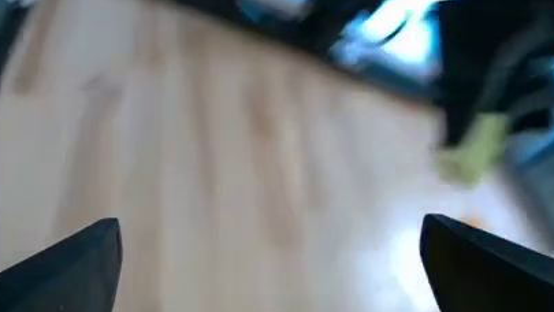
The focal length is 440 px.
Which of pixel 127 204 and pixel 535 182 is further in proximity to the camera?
pixel 535 182

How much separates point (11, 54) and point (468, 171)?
36.3 centimetres

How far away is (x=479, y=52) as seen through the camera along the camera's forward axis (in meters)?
0.236

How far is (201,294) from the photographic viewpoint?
12.37 inches

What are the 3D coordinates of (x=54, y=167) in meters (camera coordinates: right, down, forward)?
(-0.164, 0.008, 0.314)

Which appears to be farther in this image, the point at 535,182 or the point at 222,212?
the point at 535,182

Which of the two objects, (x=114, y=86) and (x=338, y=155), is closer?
(x=114, y=86)

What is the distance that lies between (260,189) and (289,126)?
0.118 m

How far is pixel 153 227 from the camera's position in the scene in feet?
1.081

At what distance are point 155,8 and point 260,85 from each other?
15.8 centimetres

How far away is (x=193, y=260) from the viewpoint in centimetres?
33.0

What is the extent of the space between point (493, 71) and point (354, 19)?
16.28 inches

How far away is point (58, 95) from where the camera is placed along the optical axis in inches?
14.22

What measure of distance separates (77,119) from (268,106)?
22.8cm

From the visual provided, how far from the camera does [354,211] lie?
0.477 meters

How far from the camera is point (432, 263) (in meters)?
0.104

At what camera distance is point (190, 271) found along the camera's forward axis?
0.322m

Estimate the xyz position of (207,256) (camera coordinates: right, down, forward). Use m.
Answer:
(-0.054, 0.078, 0.338)

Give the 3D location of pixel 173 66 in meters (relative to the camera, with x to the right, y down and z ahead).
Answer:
(-0.112, -0.096, 0.473)

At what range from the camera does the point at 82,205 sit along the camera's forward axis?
308 millimetres

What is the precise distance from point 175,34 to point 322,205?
26.0 cm

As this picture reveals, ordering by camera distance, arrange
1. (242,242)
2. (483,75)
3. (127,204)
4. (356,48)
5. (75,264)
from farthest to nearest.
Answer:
(356,48) → (242,242) → (127,204) → (483,75) → (75,264)

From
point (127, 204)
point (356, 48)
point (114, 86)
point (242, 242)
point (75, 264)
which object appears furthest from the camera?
point (356, 48)
